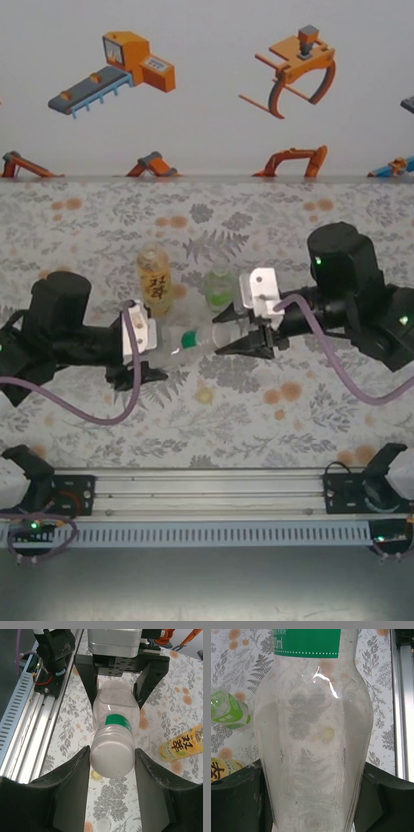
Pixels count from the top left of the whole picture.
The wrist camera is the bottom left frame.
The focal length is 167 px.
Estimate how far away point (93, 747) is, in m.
0.14
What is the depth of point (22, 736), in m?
0.43
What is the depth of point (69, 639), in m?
0.41
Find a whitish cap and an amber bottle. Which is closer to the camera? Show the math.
Whitish cap: at (112, 760), depth ≈ 13.8 cm
Amber bottle: at (190, 742), depth ≈ 37.2 cm
Compare the depths: 13.8 < 37.2
Closer: whitish cap
